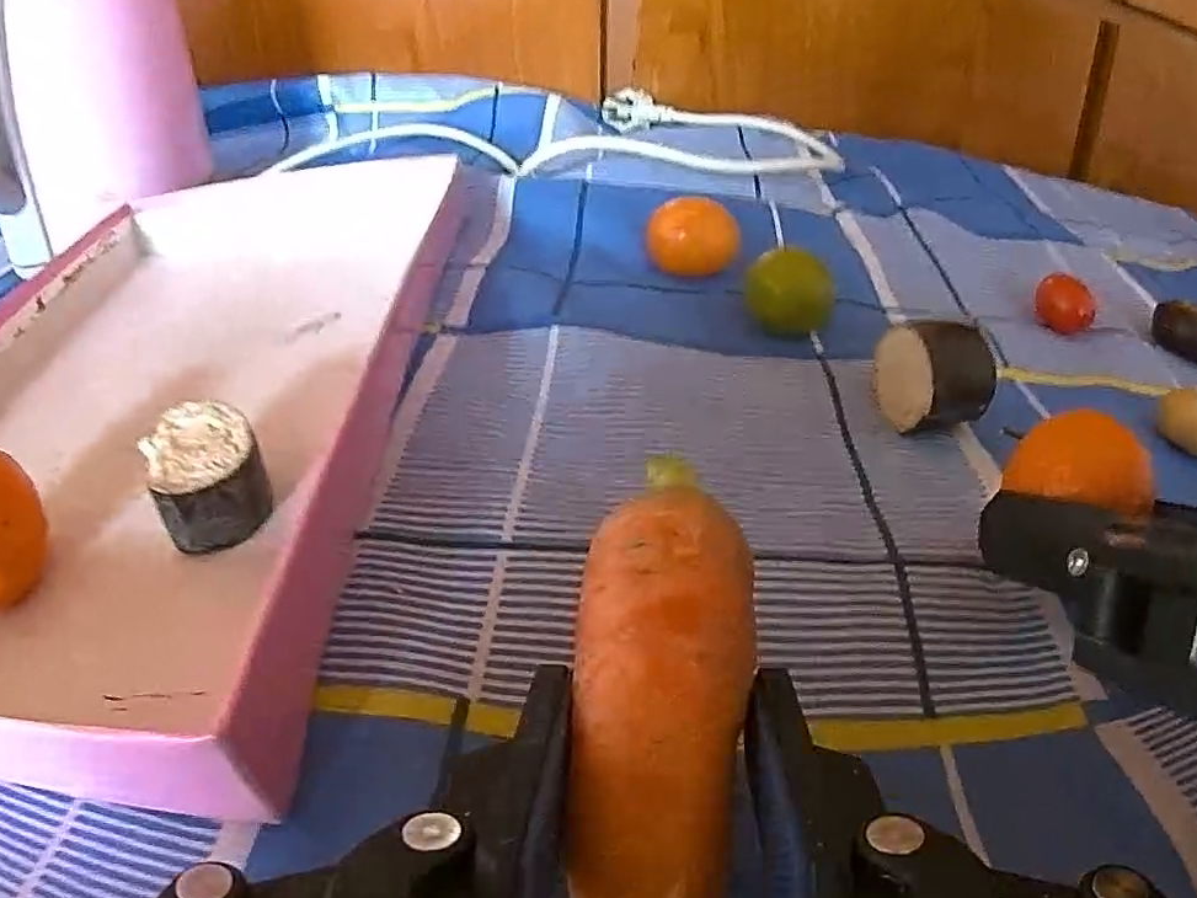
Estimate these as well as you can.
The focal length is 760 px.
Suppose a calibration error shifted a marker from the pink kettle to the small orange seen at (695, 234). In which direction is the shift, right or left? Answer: Right.
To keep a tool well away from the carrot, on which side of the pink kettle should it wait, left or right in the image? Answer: Left.
